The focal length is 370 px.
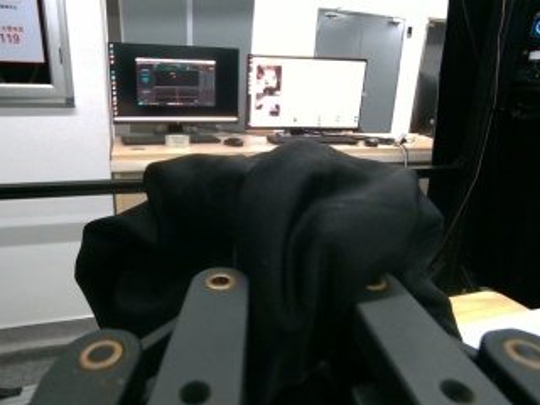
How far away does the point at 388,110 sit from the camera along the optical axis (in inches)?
203.63

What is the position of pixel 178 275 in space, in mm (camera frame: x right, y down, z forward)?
(-30, 24, 117)

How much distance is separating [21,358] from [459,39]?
199.7 cm

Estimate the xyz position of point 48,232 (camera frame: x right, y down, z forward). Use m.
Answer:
(-0.808, 0.108, 1.254)

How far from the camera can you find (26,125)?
1.114 m

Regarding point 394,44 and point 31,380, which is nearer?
point 31,380

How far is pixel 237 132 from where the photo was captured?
72.65 inches

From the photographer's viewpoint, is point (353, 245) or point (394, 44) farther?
point (394, 44)

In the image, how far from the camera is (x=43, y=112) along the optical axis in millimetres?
1121

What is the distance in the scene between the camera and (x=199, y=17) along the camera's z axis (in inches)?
70.62

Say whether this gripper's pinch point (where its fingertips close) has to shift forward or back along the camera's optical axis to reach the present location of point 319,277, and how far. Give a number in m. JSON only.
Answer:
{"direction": "back", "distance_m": 0.037}

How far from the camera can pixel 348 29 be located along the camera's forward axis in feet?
15.102

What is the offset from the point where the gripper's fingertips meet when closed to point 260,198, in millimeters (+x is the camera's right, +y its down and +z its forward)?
(-2, -7, -30)

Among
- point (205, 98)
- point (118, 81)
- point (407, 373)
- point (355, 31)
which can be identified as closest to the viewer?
point (407, 373)

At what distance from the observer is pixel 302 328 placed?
0.074 meters

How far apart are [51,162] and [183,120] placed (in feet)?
2.236

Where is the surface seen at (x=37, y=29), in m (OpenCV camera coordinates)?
(-0.711, -0.532, 1.047)

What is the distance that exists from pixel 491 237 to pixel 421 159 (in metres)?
0.447

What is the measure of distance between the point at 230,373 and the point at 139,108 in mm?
1739

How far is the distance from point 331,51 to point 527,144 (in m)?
3.526

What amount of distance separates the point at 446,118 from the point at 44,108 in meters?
1.474

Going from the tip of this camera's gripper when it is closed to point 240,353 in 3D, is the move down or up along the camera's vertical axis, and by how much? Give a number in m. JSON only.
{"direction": "down", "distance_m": 0.017}

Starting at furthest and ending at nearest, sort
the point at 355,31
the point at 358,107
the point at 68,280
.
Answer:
the point at 355,31 > the point at 358,107 > the point at 68,280

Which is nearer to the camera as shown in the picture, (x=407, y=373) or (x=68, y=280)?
(x=407, y=373)

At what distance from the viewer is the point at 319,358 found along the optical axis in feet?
0.253

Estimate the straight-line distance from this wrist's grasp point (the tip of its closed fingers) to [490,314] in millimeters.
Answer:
736

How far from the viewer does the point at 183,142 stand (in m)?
1.457
